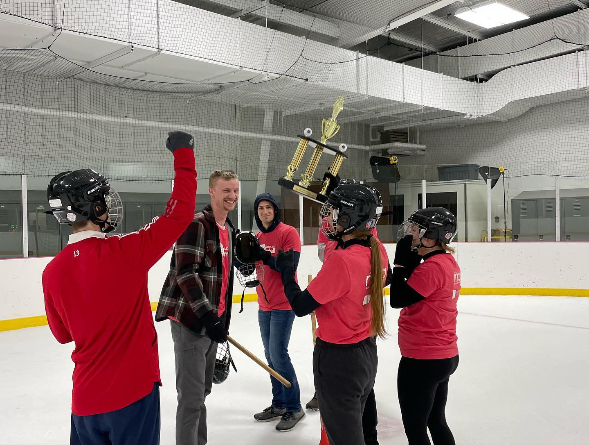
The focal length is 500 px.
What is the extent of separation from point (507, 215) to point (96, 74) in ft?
24.8

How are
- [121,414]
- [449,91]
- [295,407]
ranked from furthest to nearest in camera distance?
1. [449,91]
2. [295,407]
3. [121,414]

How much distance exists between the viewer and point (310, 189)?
104 inches

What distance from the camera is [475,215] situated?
9148 mm

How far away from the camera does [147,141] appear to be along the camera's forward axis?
8.91 m

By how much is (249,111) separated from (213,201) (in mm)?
8019

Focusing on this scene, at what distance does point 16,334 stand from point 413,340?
5.23 metres

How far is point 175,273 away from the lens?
2.19 m

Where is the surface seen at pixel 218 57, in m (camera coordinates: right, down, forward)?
(-1.06, -2.27, 6.92)

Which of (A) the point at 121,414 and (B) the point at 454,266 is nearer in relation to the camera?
(A) the point at 121,414

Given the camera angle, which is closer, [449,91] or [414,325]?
[414,325]

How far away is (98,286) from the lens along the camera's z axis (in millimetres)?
1368

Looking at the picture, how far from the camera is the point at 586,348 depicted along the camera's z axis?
4.90m

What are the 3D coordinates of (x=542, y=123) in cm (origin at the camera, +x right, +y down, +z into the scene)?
(557, -221, 1123)

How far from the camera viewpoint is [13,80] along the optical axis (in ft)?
25.1

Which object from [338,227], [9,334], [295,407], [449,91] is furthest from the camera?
[449,91]

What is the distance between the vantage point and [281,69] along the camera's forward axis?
7688 millimetres

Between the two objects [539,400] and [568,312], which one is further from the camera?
[568,312]

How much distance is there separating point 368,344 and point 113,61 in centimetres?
631

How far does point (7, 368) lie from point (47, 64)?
474 cm

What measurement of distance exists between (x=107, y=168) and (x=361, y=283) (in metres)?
7.72

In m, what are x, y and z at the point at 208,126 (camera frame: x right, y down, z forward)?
(-1.63, -1.84, 9.52)

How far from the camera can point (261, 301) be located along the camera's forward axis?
3.16 meters
